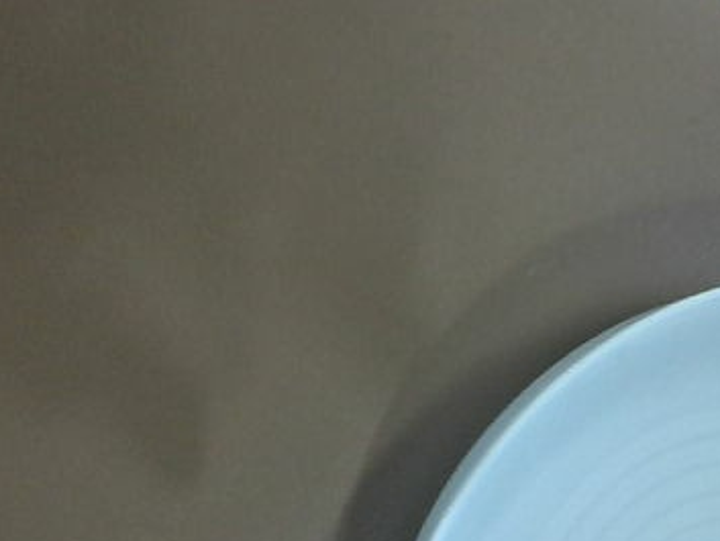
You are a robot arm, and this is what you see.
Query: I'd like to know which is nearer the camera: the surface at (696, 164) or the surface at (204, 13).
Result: the surface at (204, 13)
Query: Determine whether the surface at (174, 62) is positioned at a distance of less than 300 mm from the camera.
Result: yes
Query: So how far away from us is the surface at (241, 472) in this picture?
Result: 199 mm
